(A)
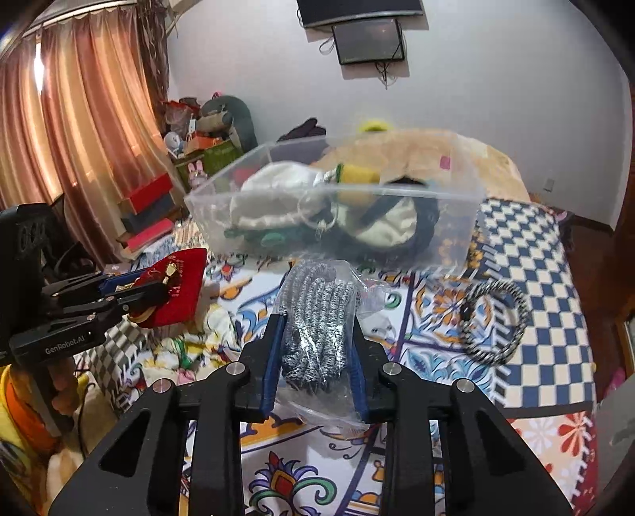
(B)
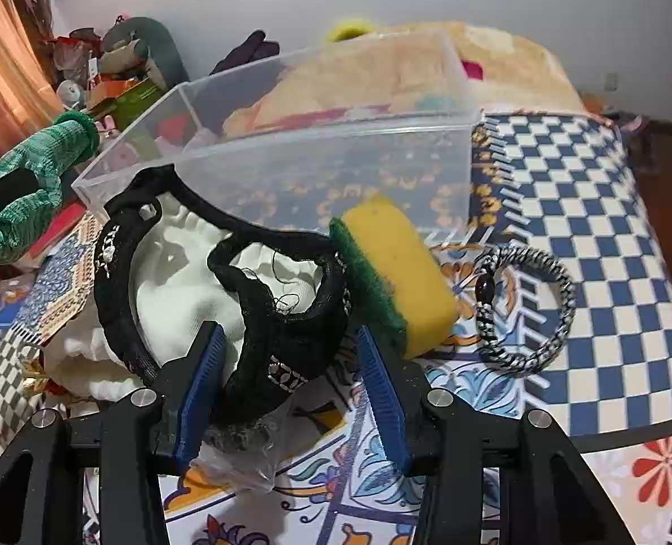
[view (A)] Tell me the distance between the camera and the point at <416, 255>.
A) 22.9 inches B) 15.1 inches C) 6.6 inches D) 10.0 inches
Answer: C
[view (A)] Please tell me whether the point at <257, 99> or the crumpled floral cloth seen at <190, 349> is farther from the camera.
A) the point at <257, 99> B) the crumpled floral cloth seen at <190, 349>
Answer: A
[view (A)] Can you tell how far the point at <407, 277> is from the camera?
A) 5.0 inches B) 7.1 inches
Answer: B
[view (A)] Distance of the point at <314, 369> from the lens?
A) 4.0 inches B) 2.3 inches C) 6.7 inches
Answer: A
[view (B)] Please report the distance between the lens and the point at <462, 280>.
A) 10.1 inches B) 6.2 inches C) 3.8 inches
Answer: B
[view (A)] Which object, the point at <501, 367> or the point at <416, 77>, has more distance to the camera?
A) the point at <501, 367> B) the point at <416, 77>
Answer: B
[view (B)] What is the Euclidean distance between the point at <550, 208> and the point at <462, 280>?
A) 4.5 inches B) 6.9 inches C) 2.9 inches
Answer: C
